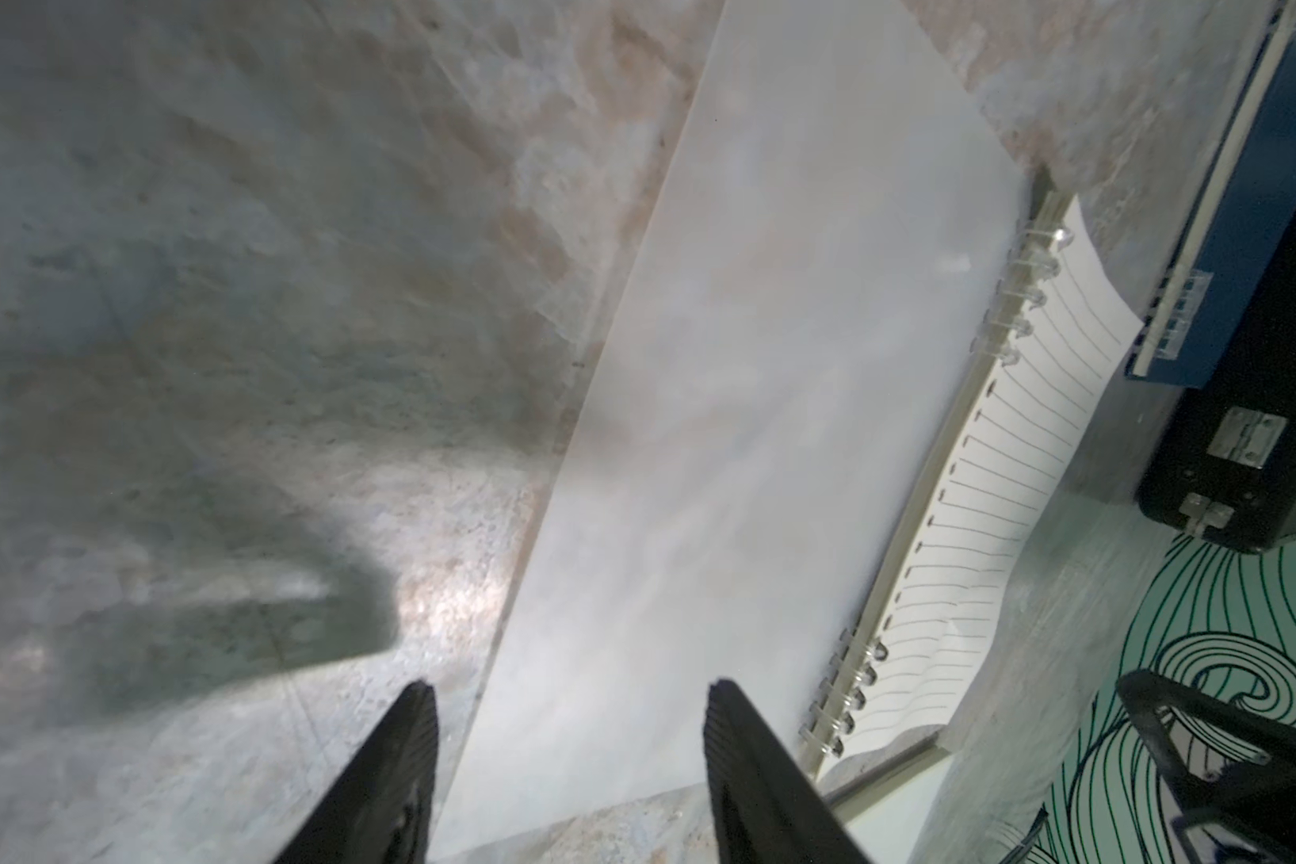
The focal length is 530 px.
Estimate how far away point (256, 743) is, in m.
0.101
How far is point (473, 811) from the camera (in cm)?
13.5
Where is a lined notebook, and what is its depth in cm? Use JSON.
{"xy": [1057, 326], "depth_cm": 21.8}
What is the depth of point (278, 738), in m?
0.103
